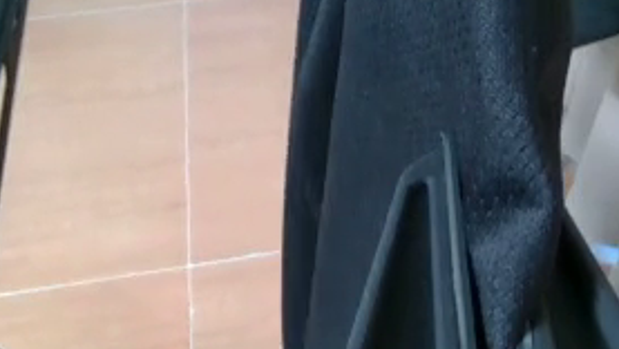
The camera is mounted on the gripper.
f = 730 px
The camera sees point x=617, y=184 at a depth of 3.8 feet.
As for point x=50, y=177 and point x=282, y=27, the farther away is point x=282, y=27.
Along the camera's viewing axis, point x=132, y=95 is 5.5 feet out.
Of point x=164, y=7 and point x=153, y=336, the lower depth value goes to point x=153, y=336.
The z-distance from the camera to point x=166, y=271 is 4.5 feet.
